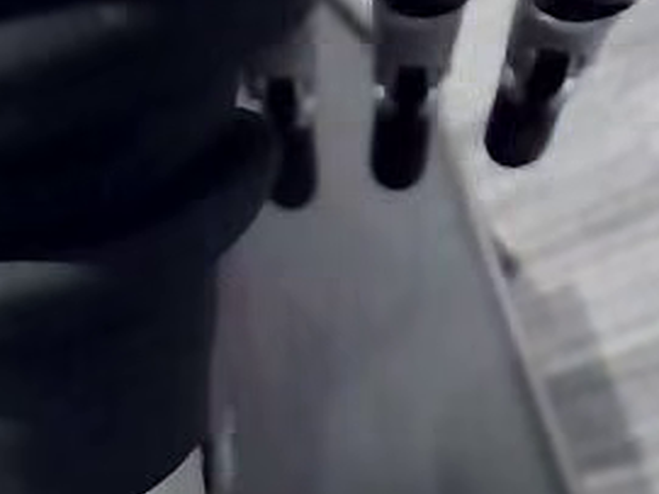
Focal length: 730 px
### Please report the distance between the lens and the point at [183, 108]. A rough figure will do.
9cm

### I'd like to know which is nearer the camera: the point at [49, 341] or the point at [614, 122].
The point at [49, 341]

### Does the point at [628, 64] appear deeper in the image than the point at [195, 88]?
Yes

### Say whether the point at [166, 120] sits closer to the lens than the point at [618, 424] does.
Yes

